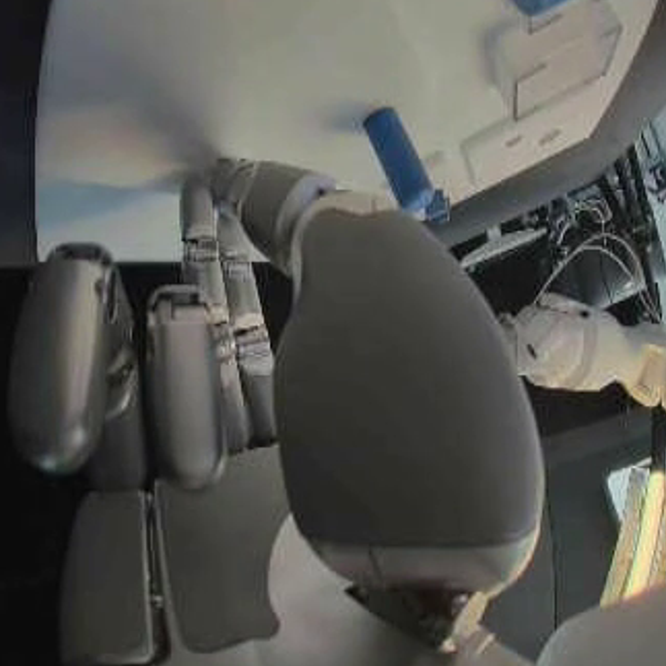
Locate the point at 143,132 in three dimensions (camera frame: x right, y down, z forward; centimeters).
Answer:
(-7.1, -5.9, 7.7)

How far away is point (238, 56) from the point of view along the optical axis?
6.7cm

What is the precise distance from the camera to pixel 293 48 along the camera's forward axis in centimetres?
7.2

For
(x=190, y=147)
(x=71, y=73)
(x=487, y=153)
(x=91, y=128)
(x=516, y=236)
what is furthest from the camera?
(x=516, y=236)

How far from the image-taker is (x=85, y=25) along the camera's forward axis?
3.3 cm

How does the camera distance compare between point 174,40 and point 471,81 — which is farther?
point 471,81

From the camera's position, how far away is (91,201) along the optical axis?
0.09 metres

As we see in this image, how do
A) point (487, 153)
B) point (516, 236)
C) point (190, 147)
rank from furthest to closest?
point (516, 236) > point (487, 153) > point (190, 147)

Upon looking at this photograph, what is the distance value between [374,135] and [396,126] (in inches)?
0.41

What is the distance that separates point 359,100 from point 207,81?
0.226 ft

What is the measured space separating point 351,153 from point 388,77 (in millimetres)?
53

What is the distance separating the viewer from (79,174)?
76 mm

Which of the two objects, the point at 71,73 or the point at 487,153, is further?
the point at 487,153

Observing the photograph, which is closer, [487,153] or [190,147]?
[190,147]

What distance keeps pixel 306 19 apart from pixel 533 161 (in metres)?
0.31

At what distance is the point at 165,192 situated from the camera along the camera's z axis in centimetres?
11.8

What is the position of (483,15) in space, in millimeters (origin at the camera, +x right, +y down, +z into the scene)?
(66, -98, 73)

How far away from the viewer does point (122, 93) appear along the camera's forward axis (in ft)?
0.19

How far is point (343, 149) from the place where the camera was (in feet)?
0.47

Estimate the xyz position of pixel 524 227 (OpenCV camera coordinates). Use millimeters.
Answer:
(1148, -449, 1392)

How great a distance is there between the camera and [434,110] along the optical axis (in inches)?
5.15

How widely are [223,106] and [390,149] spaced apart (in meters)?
0.07

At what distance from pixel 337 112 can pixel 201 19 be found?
0.07 m
